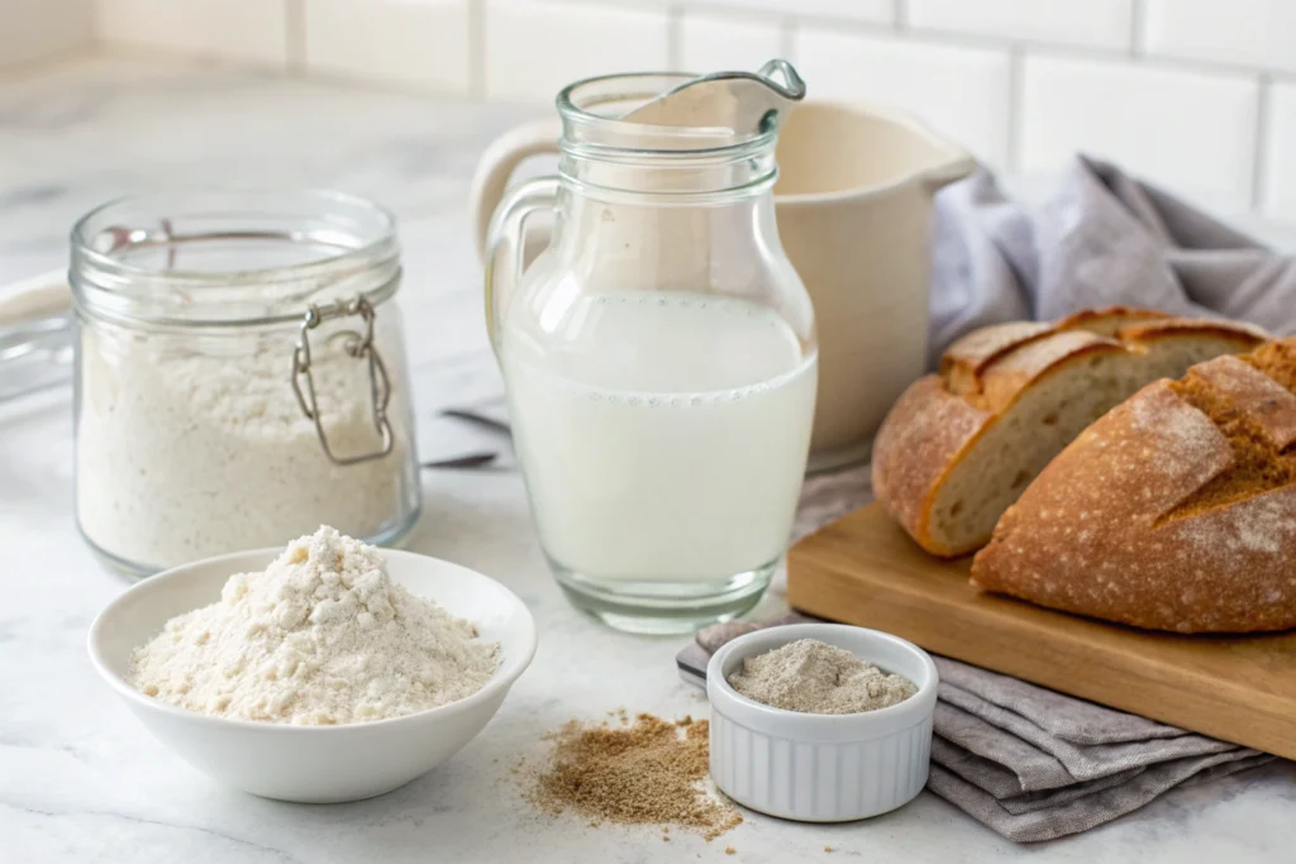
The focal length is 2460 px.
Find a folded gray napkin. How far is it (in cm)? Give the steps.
Pixel: (1034, 749)
Opposite edges: (677, 660), (1267, 759)
Size in the image = √((1267 − 677)² + (759 − 660)²) = 598 px
Actual size ≈ 19.3 cm
Depth = focal length × actual size ÷ size in the image = 2460 × 19.3 ÷ 598 = 79.4 cm
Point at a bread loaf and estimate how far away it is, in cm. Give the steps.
Pixel: (1020, 413)
Opposite edges: (876, 493), (1249, 327)
Size in the image = √((1249 − 876)² + (493 − 327)²) = 408 px
Actual size ≈ 15.5 cm
Depth = focal length × actual size ÷ size in the image = 2460 × 15.5 ÷ 408 = 93.5 cm
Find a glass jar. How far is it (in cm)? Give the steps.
Pixel: (653, 363)
Opposite edges: (630, 75), (672, 631)
Size in the image = √((672 − 630)² + (631 − 75)²) = 558 px
Actual size ≈ 19.2 cm
Depth = focal length × actual size ÷ size in the image = 2460 × 19.2 ÷ 558 = 84.6 cm
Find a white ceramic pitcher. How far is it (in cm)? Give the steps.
Pixel: (828, 247)
Opposite edges: (522, 125), (925, 301)
Size in the image = √((925 − 522)² + (301 − 125)²) = 440 px
Actual size ≈ 17.6 cm
Depth = focal length × actual size ÷ size in the image = 2460 × 17.6 ÷ 440 = 98.4 cm
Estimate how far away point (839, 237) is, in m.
0.951
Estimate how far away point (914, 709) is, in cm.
76.8
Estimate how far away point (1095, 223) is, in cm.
110.2
